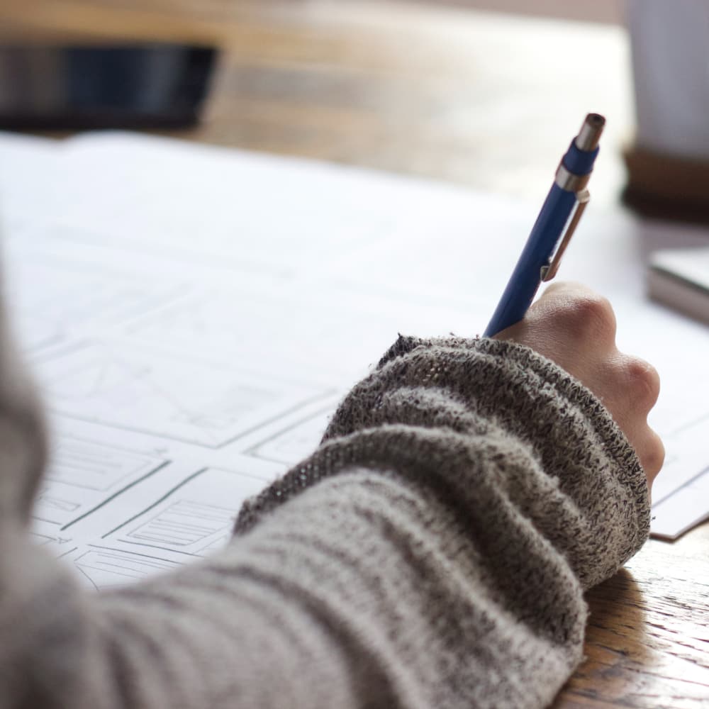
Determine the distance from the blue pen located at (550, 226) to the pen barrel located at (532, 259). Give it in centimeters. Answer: roughly 1.4 centimetres
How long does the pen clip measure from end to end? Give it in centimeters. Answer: It comes to about 3.5 centimetres.
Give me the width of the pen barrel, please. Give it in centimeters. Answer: Close to 1.0 centimetres.
